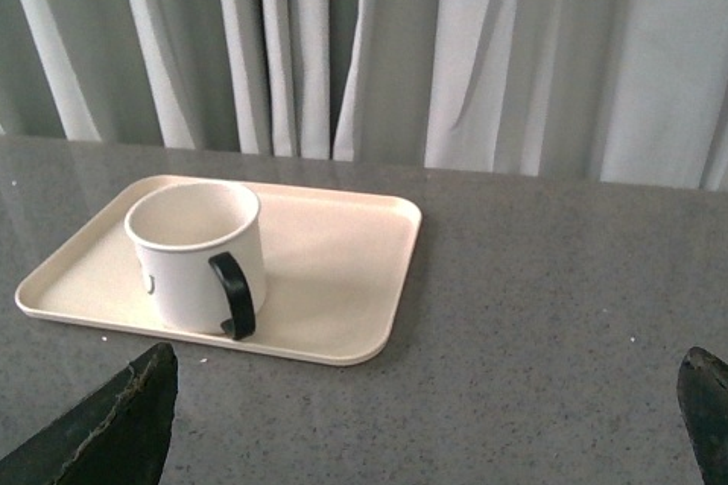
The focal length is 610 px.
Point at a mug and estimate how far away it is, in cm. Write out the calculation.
Location: (193, 231)
Endpoints: (189, 183), (201, 331)
Span in the image = √((201 - 189)² + (331 - 183)²) = 148 px
Physical span ≈ 11.5 cm
Distance from the camera = focal length · physical span / span in the image = 610 · 11.5 / 148 = 47.4 cm
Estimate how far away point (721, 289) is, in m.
0.495
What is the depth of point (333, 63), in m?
0.644
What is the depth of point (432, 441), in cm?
37.0
